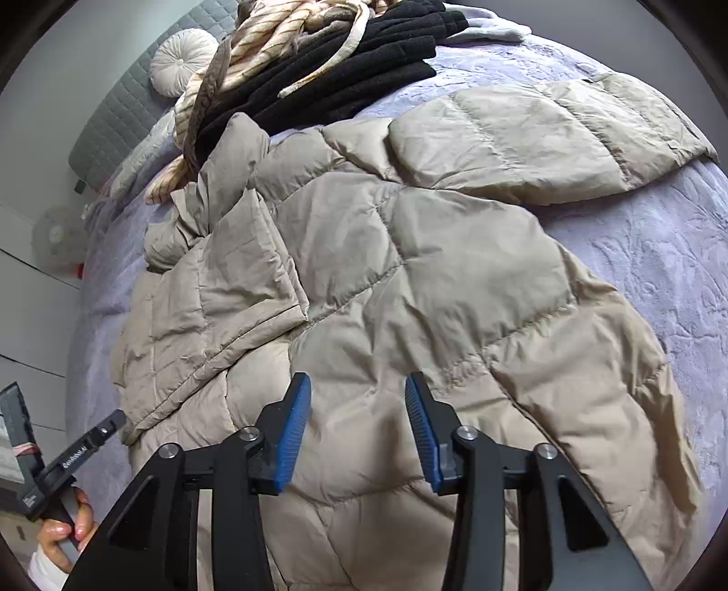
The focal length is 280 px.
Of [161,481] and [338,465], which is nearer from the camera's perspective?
[161,481]

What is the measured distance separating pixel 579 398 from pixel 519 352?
0.04m

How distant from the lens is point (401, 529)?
0.11 metres

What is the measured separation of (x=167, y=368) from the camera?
0.23 meters

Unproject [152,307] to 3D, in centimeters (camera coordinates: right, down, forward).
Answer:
(-25.0, -0.3, 27.1)

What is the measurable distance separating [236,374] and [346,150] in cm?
21.2

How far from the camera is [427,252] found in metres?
0.16

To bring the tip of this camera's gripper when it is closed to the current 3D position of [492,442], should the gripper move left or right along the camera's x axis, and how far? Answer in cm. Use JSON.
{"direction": "right", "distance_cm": 3.8}

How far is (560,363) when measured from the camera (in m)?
0.12

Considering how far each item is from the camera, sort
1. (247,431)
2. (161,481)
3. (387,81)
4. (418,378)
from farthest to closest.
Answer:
1. (387,81)
2. (418,378)
3. (247,431)
4. (161,481)

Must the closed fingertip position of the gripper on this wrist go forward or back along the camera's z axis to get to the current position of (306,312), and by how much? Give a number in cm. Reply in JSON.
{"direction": "forward", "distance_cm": 6.2}

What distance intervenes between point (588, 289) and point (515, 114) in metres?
0.19

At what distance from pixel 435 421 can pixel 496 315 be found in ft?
0.27

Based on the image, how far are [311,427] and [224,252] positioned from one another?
0.17 m

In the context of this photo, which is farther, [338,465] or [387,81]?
[387,81]

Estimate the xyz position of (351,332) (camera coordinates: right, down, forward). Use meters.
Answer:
(-0.005, 0.013, 0.166)

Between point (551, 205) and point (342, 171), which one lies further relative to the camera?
point (342, 171)

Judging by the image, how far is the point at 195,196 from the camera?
273 millimetres

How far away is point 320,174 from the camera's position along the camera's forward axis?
0.23 meters

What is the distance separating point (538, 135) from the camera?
16.7cm

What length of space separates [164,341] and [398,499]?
0.25 m

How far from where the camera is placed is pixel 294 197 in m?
0.23

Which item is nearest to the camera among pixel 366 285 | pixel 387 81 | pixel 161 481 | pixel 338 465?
pixel 161 481

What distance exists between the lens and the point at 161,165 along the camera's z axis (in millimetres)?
646

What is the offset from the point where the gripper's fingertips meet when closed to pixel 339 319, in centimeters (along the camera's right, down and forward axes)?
(-1.4, -3.1, 4.2)

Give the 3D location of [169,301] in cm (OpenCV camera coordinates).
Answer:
(-20.4, -0.9, 25.0)

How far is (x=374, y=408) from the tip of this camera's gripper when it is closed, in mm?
20
